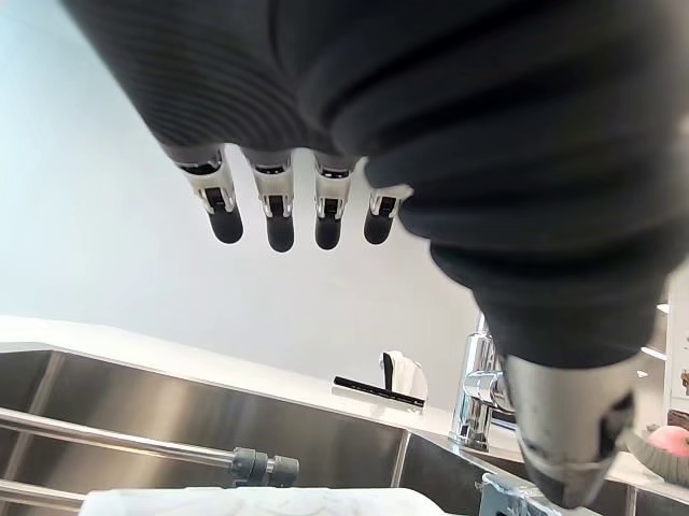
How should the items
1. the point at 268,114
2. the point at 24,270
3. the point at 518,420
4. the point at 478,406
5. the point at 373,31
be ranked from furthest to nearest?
1. the point at 24,270
2. the point at 478,406
3. the point at 518,420
4. the point at 268,114
5. the point at 373,31

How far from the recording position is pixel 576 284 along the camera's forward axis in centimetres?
6.2

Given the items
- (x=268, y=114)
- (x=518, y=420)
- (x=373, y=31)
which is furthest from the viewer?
(x=518, y=420)

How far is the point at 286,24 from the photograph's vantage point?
0.05 m

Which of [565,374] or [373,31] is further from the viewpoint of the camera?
[565,374]

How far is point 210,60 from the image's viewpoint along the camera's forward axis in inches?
2.41

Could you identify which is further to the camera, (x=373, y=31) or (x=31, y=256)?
(x=31, y=256)

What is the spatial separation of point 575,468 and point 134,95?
158 mm

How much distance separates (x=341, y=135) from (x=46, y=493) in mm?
272

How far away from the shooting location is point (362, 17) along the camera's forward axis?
0.05m

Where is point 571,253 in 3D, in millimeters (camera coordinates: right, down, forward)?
(40, -3, 61)

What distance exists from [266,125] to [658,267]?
84 mm

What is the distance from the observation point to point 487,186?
0.189ft

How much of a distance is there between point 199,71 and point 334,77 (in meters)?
0.03

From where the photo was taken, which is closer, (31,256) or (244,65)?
(244,65)

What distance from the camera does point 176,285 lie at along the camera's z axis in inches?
40.19

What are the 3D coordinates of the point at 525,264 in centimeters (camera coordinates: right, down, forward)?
(3.5, 0.0, 6.6)

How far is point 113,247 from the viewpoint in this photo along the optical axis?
0.98m

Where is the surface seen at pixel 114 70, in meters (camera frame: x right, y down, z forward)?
(-0.049, -0.040, 0.066)

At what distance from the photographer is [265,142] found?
0.08 meters

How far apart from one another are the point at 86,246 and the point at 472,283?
1.21 meters

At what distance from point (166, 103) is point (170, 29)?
1.8 cm

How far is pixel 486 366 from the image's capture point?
0.47m
